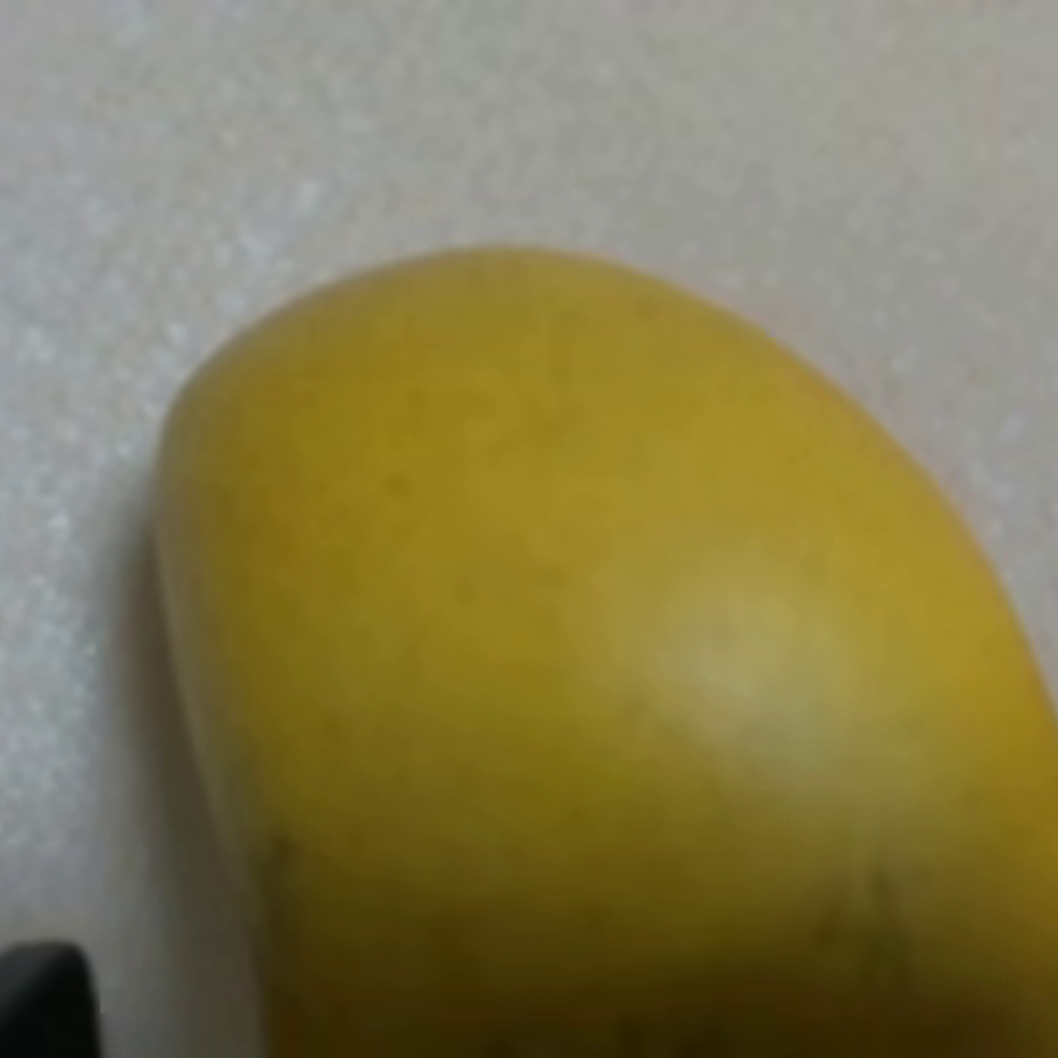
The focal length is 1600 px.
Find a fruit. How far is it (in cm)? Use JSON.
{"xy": [634, 795], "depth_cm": 8.6}
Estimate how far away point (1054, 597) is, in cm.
14.5
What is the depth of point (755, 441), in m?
0.092
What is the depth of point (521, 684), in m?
0.087
